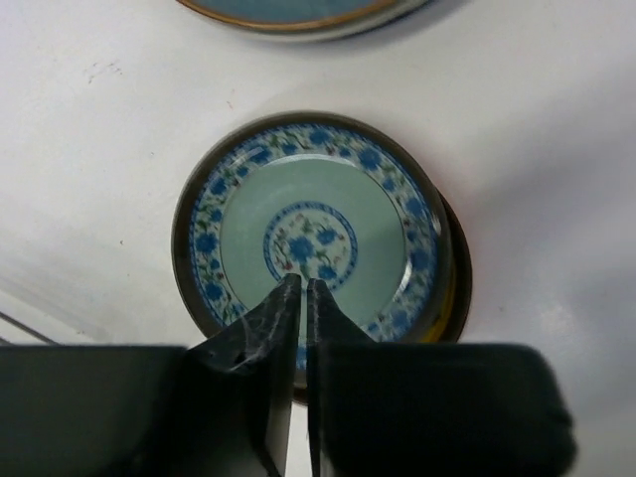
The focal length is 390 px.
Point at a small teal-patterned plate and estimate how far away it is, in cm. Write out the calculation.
Pixel: (308, 194)
Edges: (175, 221), (447, 229)
Size in the image = sqrt((447 - 175)^2 + (229 - 221)^2) = 272 px
Physical size: about 15.0 cm
Depth = focal length * physical size / size in the image = 390 * 15.0 / 272 = 21.5 cm
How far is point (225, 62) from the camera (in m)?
0.240
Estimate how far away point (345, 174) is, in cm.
21.3
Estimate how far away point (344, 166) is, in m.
0.212
